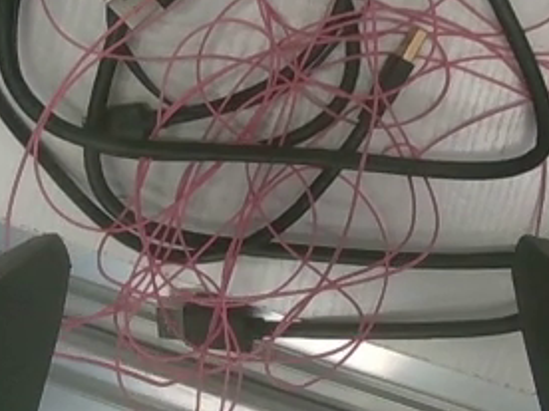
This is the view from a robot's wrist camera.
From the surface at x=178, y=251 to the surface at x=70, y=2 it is 10.4 cm.
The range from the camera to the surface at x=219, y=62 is 29.1 cm.
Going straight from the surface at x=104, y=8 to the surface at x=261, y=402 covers 16.8 cm.
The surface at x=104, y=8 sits 29.5 cm from the camera.
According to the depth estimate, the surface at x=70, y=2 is 29.6 cm from the camera.
